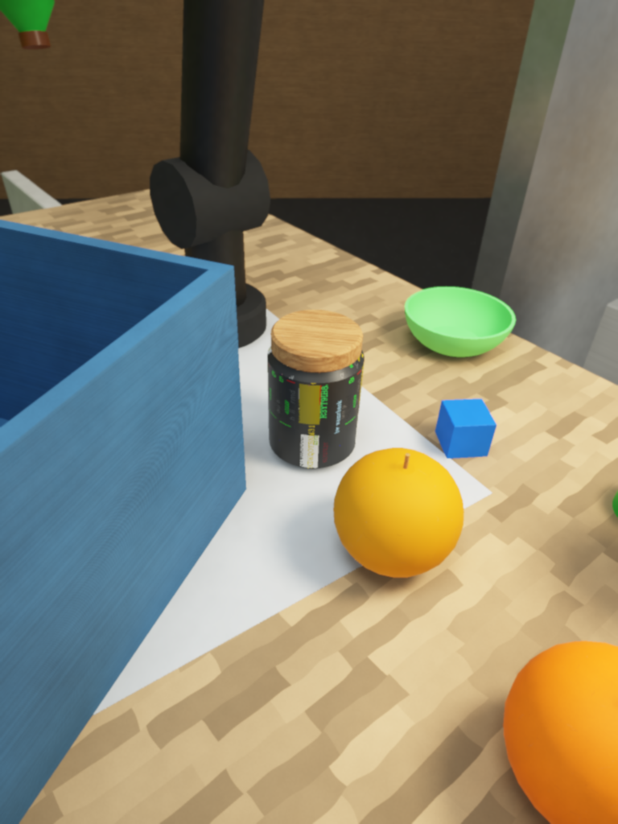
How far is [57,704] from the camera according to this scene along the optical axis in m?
0.253

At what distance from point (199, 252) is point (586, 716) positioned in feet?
1.447

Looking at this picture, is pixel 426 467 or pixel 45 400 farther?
pixel 426 467

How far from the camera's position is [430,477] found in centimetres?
32.4

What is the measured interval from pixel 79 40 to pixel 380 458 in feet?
9.913

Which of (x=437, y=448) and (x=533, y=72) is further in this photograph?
(x=533, y=72)

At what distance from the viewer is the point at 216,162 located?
0.456 meters

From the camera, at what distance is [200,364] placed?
0.979 feet

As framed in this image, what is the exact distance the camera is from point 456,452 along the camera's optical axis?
438mm

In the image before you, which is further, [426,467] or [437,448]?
[437,448]

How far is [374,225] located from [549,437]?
99.15 inches

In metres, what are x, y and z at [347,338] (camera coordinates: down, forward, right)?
(-0.049, 0.380, 0.025)

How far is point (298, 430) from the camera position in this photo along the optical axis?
15.76 inches

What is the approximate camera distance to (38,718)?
24.2 cm

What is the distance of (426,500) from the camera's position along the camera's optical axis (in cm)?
31.4

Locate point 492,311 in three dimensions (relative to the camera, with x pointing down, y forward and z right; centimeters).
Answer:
(-10.3, 58.3, 18.7)

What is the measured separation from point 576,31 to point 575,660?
0.913 meters
